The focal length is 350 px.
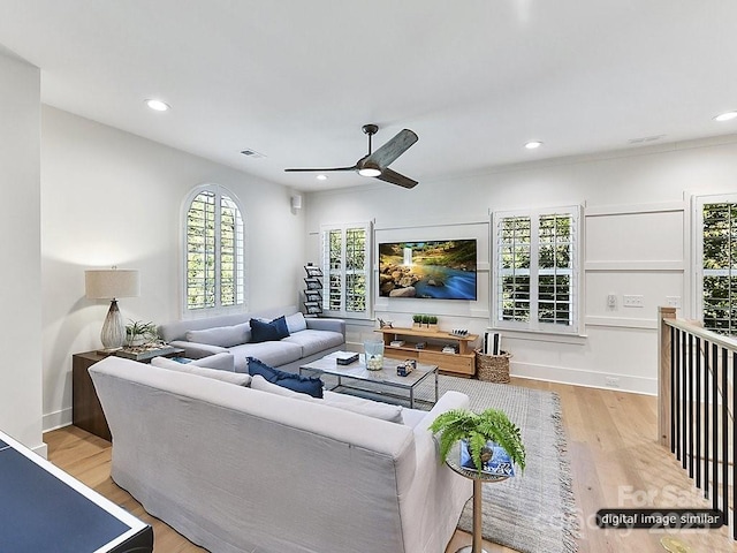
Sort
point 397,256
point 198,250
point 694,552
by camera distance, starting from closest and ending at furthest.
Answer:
point 694,552
point 198,250
point 397,256

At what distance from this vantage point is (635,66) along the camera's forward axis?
94.8 inches

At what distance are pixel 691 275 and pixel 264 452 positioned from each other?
180 inches

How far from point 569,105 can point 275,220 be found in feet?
13.5

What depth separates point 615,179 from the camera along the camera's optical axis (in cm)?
409

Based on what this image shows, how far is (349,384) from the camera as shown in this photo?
13.4ft

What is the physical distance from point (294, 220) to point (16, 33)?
13.0 feet

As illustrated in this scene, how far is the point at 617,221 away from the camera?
408 cm

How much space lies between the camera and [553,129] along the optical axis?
348 centimetres

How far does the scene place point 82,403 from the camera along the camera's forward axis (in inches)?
120

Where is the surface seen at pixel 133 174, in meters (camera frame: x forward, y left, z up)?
(3.66, 2.46, 1.07)

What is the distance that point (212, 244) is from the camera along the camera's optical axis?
451 cm

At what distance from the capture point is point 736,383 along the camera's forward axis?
1.85m

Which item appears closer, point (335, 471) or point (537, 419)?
point (335, 471)

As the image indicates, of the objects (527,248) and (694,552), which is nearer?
(694,552)

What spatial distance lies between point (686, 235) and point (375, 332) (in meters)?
3.95

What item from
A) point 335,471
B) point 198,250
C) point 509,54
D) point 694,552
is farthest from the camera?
point 198,250

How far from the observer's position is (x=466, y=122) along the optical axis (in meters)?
3.32

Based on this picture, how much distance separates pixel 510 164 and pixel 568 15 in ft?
9.06

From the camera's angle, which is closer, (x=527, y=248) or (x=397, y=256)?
(x=527, y=248)

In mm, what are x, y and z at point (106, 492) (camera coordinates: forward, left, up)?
(2168, 1622, -1336)

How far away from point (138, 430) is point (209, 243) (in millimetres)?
2878

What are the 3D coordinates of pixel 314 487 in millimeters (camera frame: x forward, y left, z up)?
(1378, 211, -831)
